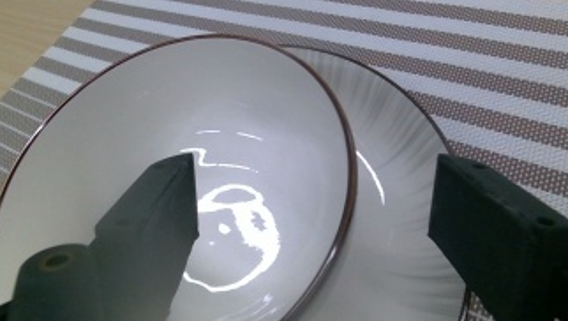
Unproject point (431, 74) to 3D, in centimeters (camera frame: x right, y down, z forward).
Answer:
(7.8, -4.5, 20.2)

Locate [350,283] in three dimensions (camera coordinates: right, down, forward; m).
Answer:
(0.027, 0.050, 0.157)

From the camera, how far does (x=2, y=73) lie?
0.30 metres

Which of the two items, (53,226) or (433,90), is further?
(433,90)

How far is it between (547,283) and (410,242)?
0.263 feet

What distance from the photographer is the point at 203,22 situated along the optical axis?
270 millimetres

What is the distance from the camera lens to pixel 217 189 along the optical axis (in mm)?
183

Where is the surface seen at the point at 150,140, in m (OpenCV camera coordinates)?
(-0.055, -0.008, 0.158)

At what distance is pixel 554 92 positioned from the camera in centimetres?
18.1

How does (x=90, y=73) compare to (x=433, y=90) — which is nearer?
(x=433, y=90)

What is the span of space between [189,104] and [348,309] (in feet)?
0.34

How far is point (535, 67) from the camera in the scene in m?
0.19

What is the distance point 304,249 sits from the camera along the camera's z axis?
0.538 feet

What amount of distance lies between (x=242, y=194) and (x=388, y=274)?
7.4 centimetres

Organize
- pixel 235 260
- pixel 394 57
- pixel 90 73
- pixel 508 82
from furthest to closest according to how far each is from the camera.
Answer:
pixel 90 73, pixel 394 57, pixel 508 82, pixel 235 260

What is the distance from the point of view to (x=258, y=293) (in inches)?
6.27

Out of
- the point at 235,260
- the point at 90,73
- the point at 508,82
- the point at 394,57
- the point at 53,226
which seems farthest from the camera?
the point at 90,73

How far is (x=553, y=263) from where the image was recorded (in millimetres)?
68

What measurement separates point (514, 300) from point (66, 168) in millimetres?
141

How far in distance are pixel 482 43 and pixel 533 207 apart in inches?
6.35

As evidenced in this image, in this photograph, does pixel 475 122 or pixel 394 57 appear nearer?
pixel 475 122

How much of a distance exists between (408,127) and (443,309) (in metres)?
0.07

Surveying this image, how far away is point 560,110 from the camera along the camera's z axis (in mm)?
176
